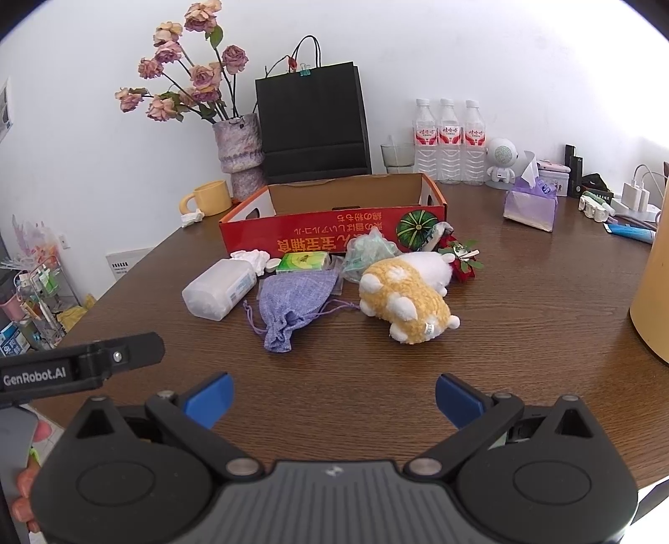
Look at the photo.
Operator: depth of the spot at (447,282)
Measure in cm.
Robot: Approx. 34 centimeters.
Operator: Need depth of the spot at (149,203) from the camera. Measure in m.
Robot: Approx. 0.99 meters.
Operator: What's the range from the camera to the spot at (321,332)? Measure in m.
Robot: Approx. 0.33 meters.
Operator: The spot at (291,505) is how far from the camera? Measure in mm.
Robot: Approx. 45 millimeters.
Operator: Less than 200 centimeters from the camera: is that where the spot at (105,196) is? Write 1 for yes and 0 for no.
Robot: 1
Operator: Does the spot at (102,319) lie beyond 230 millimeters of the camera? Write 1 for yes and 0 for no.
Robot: 1
